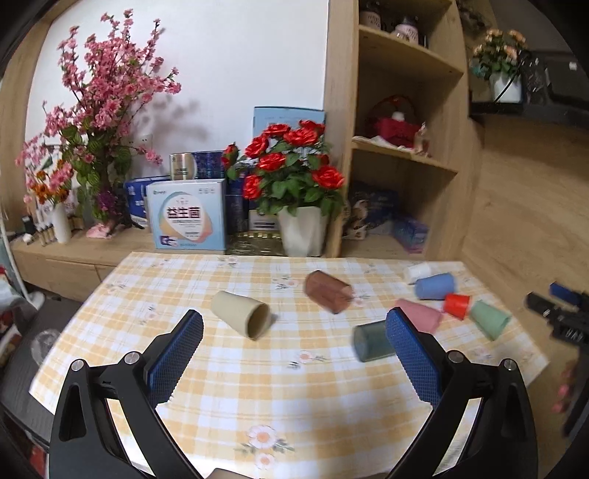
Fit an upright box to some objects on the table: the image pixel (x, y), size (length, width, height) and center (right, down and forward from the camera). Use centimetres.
- beige cup: [250, 318]; [9.8, 7.6, 7.2]; [-10.2, 13.5, 40.5] cm

